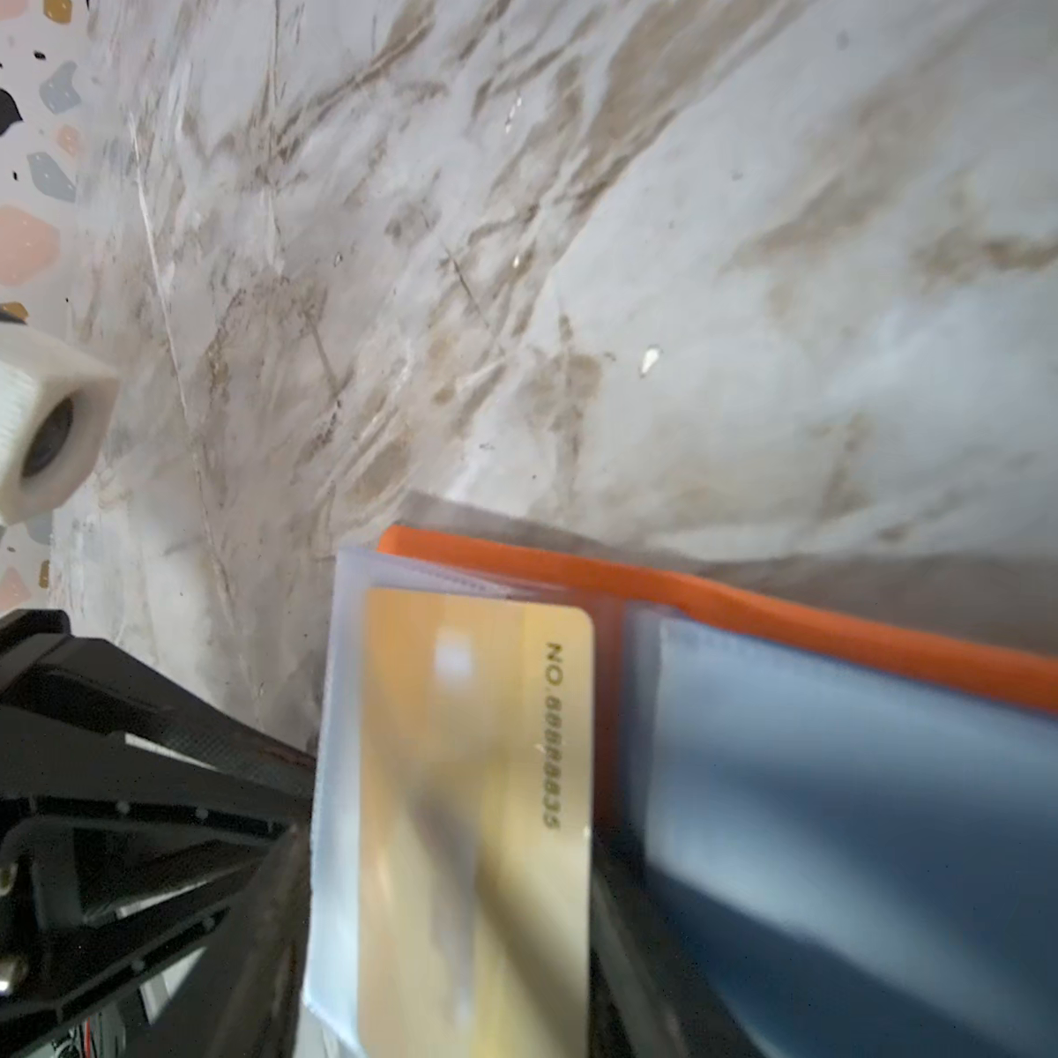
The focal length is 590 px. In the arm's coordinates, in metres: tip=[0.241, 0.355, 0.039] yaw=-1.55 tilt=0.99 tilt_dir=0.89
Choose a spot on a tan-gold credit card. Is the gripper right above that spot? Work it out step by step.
Tan-gold credit card: pixel (475, 689)
Going straight down, the gripper lands at: (461, 854)
Gap right in the picture: about 0.004 m
Gap up in the picture: about 0.025 m
Picture right, in the arm's axes = (cos(yaw), sin(yaw)) = (cos(-1.55), sin(-1.55)) = (0.021, -1.000)
Picture up, in the arm's axes = (-sin(yaw), cos(yaw)) = (1.000, 0.021)
Move = gap right * picture right + gap up * picture up = 0.004 * (0.021, -1.000) + 0.025 * (1.000, 0.021) = (0.025, -0.003) m
Target = tip + move = (0.241, 0.355) + (0.025, -0.003) = (0.266, 0.352) m
Distance to move = sqrt(0.025^2 + (-0.003)^2) = 0.025 m
Lined up (within 0.02 m)? 0.025 >= 0.02, so no
